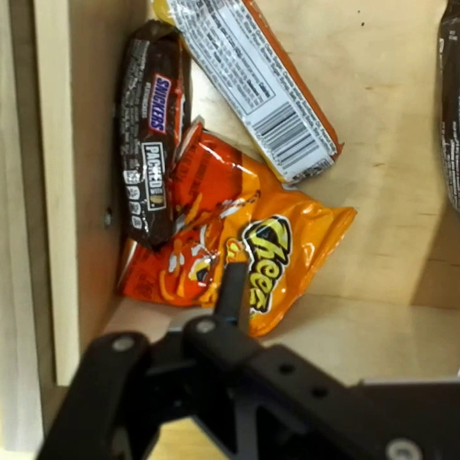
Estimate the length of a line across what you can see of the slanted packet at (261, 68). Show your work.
True span ≈ 4.0 cm
Edge pixels: (223, 98), (285, 51)
Apparent span = √((285 - 223)² + (98 - 51)²) = 78 px
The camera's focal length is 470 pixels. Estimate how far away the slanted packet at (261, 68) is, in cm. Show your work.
Distance = focal length · true span / apparent span = 470 · 4.0 / 78 = 24.1 cm
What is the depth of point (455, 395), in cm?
9.4
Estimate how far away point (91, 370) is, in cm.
9.9
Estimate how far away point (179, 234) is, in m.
0.273
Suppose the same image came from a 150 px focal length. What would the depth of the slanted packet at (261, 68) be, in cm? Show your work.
Distance = focal length · true span / apparent span = 150 · 4.0 / 78 = 7.7 cm
